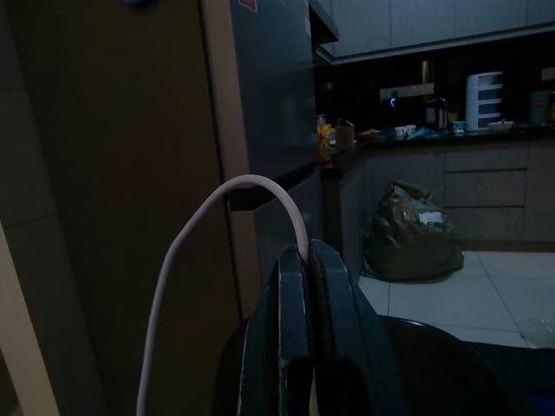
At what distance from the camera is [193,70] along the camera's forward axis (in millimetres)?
642

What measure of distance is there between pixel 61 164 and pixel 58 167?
14 mm

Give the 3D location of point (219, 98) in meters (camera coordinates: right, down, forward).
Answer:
(-0.102, -0.190, 0.635)

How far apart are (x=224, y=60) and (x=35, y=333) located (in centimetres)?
74.9

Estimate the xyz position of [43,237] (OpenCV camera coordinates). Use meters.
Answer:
(-0.560, 0.083, 0.847)

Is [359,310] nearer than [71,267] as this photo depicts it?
Yes

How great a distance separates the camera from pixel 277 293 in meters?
0.081

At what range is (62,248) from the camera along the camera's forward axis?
2.908 ft

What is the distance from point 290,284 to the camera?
81 millimetres

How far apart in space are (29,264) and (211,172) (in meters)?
0.511

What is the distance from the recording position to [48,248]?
85.6 centimetres

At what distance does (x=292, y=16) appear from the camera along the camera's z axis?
3.003ft

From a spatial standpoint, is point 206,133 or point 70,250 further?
point 70,250

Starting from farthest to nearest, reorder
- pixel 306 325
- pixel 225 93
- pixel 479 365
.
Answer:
1. pixel 225 93
2. pixel 479 365
3. pixel 306 325

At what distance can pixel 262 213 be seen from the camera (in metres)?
0.674

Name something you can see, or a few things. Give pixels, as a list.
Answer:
- cable [198,214]

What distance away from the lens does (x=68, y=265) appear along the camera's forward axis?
895 millimetres

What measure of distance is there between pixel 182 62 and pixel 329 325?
0.672m
